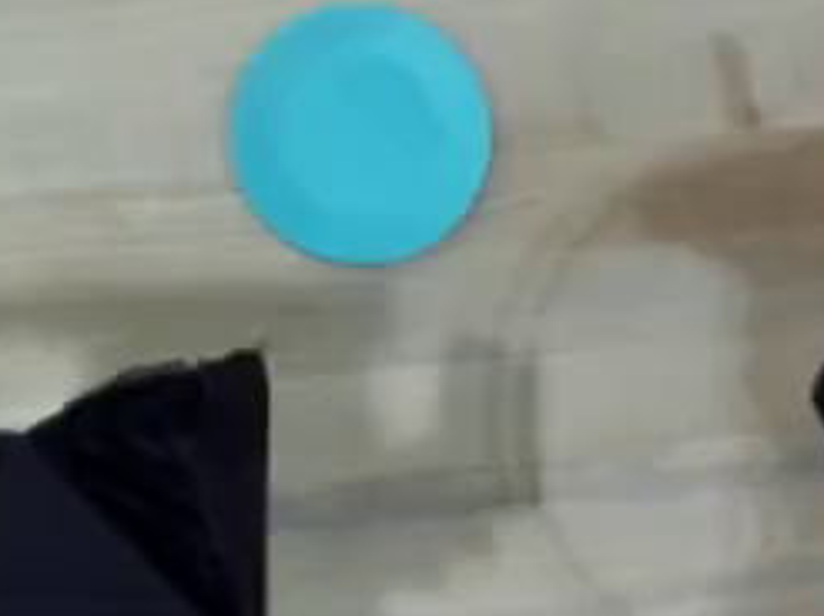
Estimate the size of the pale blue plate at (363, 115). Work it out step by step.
Real span ≈ 11.6 cm
Edges: (229, 133), (490, 133)
Span in the image = 490 − 229 = 261 px
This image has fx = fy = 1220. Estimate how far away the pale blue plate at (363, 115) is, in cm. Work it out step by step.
Depth = focal length × real span ÷ span in the image = 1220 × 11.6 ÷ 261 = 54.2 cm
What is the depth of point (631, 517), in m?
0.54
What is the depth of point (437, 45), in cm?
54.0
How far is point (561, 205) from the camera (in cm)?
54.9
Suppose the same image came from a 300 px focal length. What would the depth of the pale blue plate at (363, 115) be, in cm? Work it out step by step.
Depth = focal length × real span ÷ span in the image = 300 × 11.6 ÷ 261 = 13.3 cm
